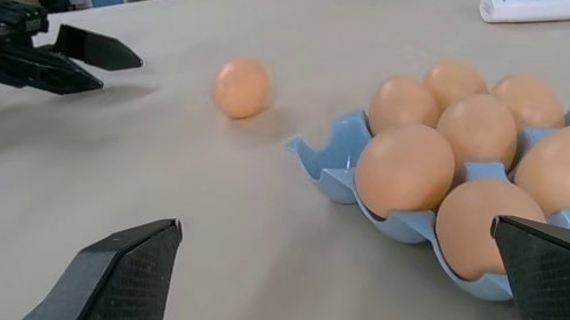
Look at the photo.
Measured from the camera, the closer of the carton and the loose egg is the carton.
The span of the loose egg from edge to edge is 4 cm.
